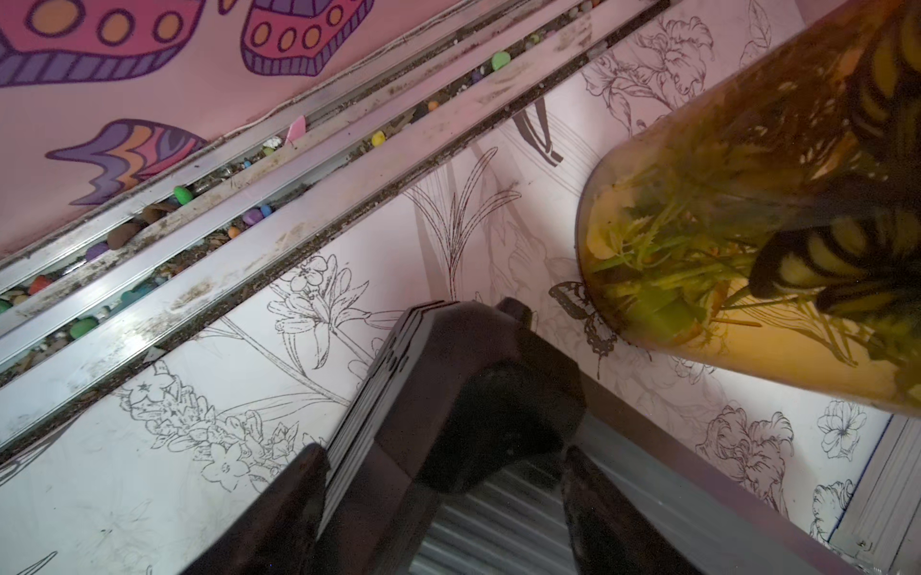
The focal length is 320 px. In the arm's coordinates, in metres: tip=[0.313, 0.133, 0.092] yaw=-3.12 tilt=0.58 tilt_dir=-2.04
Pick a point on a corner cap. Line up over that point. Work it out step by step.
Corner cap: at (474, 398)
Going straight down, the gripper lands at: (447, 463)
Error right in the picture ≈ 0.005 m
Error up in the picture ≈ 0.021 m
Picture right, in the arm's axes = (cos(yaw), sin(yaw)) = (cos(-3.12), sin(-3.12)) = (-1.000, -0.022)
Picture up, in the arm's axes = (-sin(yaw), cos(yaw)) = (0.022, -1.000)
Move = error right × picture right + error up × picture up = 0.005 × (-1.000, -0.022) + 0.021 × (0.022, -1.000) = (-0.005, -0.021) m
Goal = tip + move = (0.313, 0.133) + (-0.005, -0.021) = (0.308, 0.112) m
Distance to move = √((-0.005)² + (-0.021)²) = 0.022 m
Lined up to begin with (within 0.02 m)? 0.022 ≥ 0.02, so no
